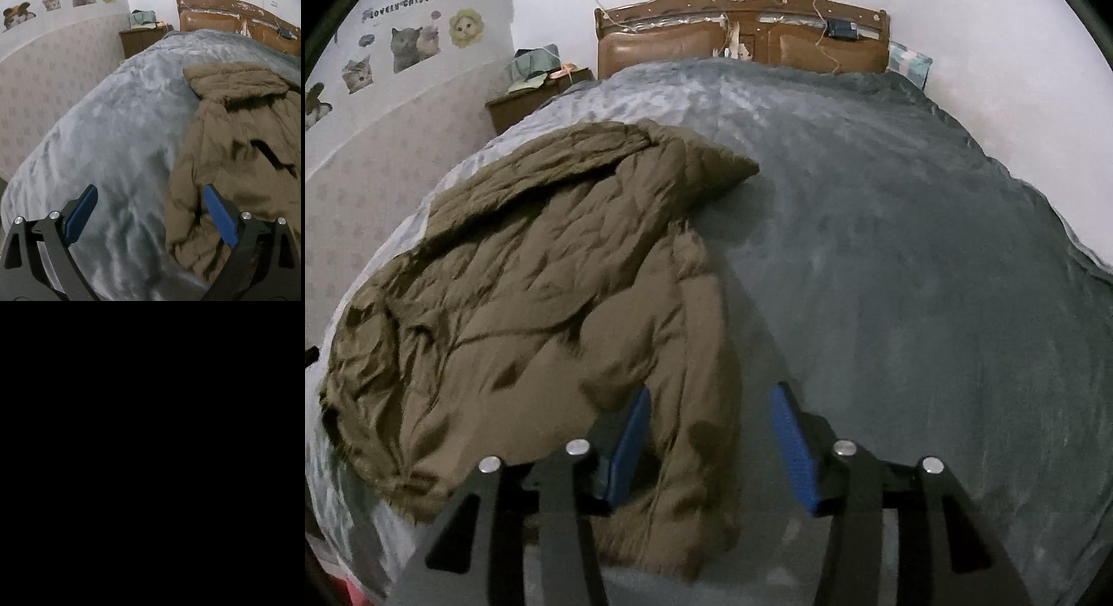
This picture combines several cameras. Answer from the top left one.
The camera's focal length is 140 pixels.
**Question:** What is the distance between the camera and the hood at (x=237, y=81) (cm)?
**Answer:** Approx. 29.5 centimeters

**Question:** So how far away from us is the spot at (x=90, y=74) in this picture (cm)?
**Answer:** Approx. 124.0 centimeters

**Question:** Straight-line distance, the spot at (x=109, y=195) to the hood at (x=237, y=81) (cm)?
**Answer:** Approx. 40.1 centimeters

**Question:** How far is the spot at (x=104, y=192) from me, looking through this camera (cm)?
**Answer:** Approx. 22.3 centimeters

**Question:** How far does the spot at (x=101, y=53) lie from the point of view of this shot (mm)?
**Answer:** Approx. 1262 millimeters

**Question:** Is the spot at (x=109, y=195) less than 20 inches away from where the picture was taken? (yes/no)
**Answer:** Yes

